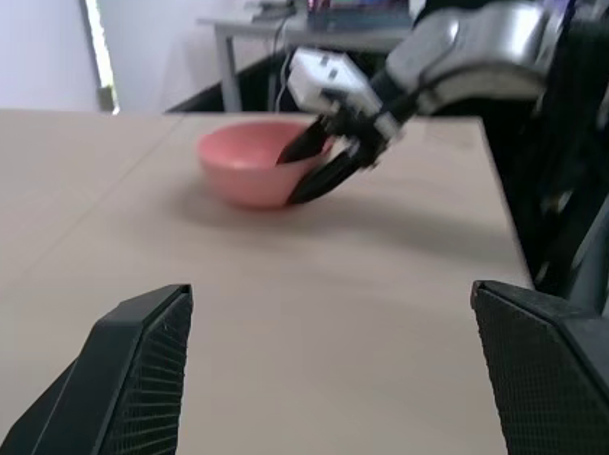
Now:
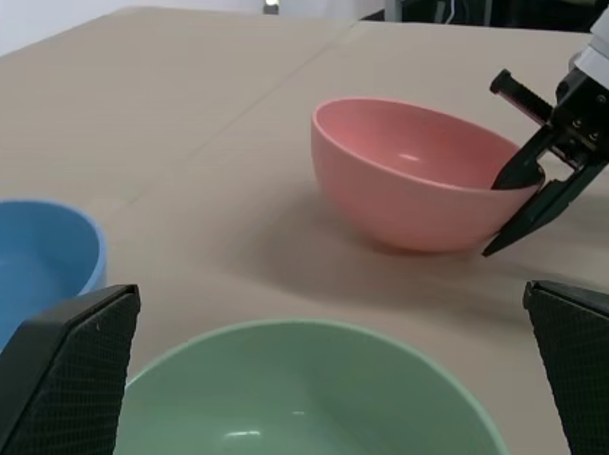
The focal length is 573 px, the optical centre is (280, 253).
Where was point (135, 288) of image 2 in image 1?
on the gripper
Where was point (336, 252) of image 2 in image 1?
hidden
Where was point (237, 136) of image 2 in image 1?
[69, 255]
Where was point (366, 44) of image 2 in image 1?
[196, 138]
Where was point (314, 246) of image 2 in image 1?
hidden
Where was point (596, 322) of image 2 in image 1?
on the gripper
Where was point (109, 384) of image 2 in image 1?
on the gripper
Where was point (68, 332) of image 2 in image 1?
on the gripper
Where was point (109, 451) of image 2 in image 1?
on the gripper
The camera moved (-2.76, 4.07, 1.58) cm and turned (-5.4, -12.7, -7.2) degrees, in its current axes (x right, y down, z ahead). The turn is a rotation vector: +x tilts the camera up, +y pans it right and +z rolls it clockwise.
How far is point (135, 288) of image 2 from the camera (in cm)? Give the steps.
Same point in image 1: it moves with the camera, so can't triangulate
Depth by eye ≈ 10.0 cm
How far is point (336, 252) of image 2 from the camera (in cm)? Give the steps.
Same point in image 1: hidden, so can't triangulate
Depth by eye ≈ 33.5 cm
